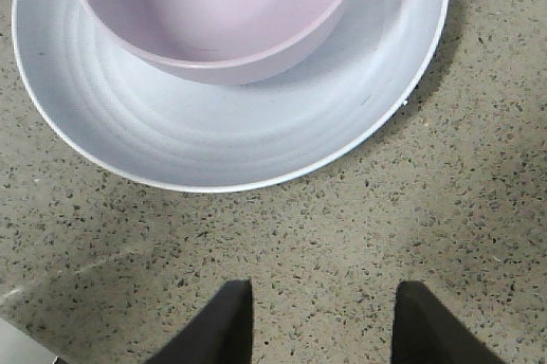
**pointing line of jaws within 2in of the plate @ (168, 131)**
No

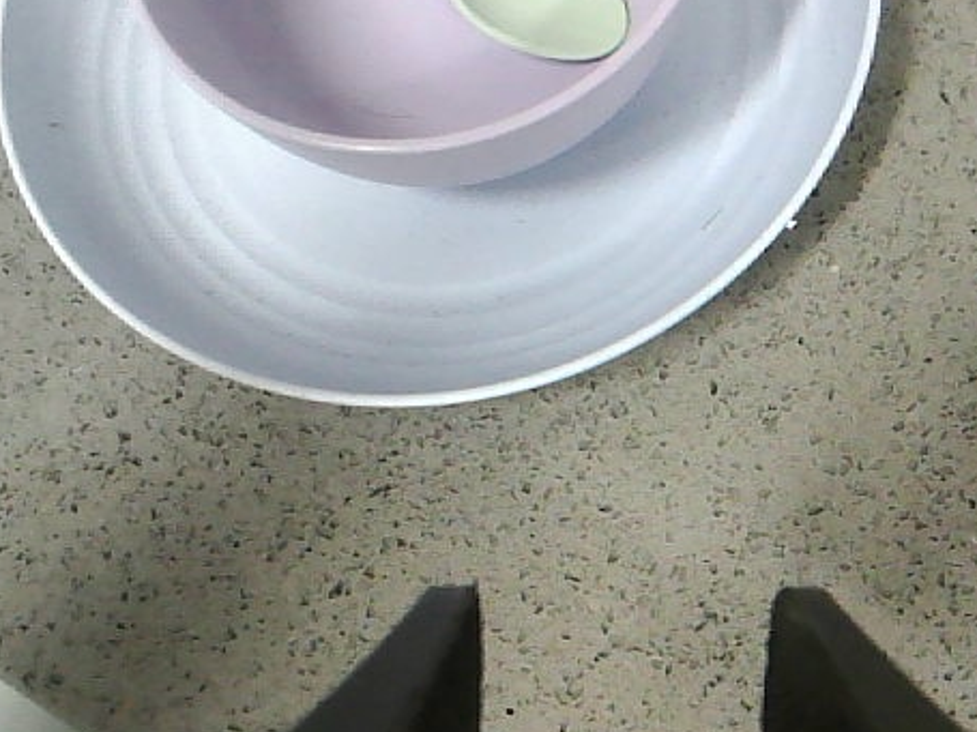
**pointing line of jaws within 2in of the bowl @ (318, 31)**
No

